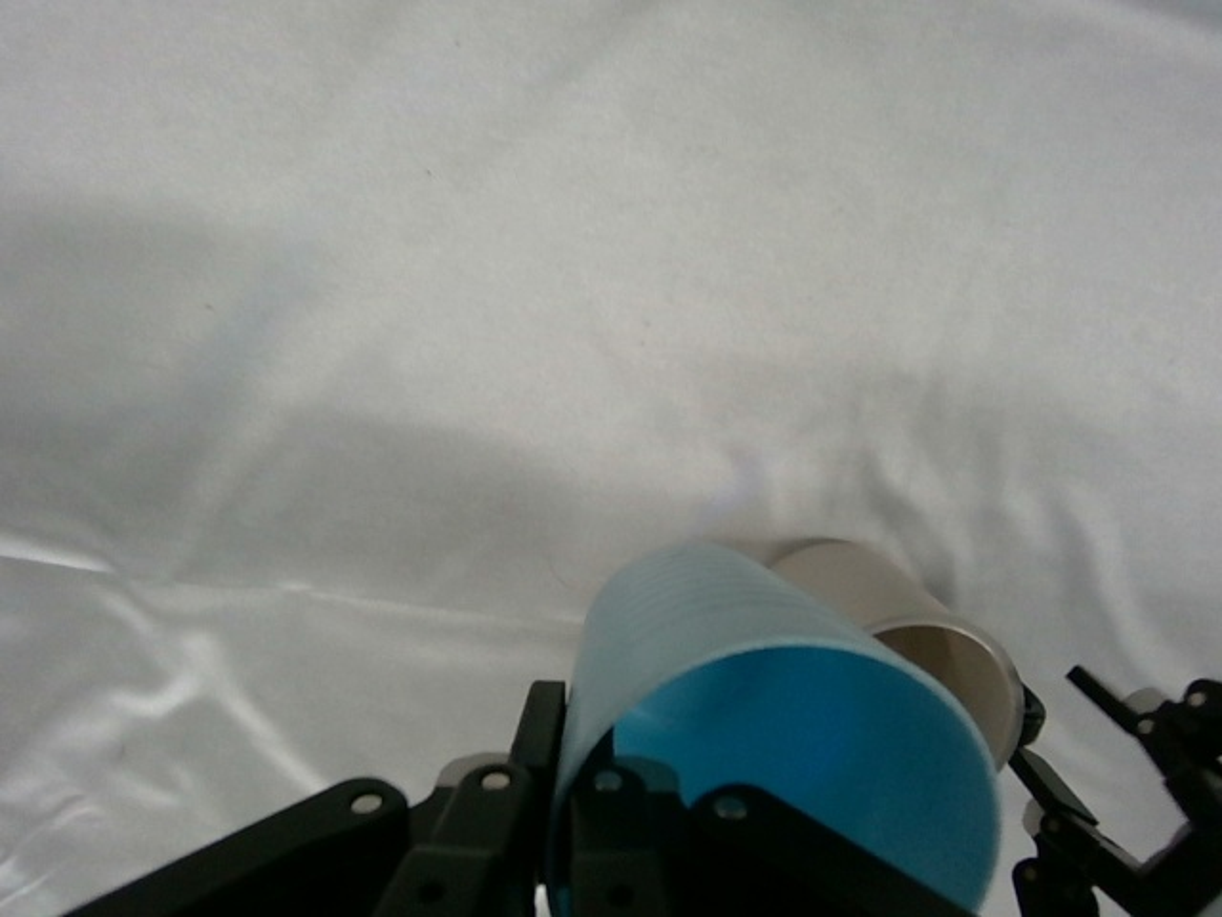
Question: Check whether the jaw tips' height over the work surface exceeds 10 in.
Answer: Nope.

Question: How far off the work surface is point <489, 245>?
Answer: Its height is 0 in.

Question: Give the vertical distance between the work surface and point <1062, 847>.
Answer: It's 4 in up.

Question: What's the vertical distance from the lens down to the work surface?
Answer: The camera is at 12 in.

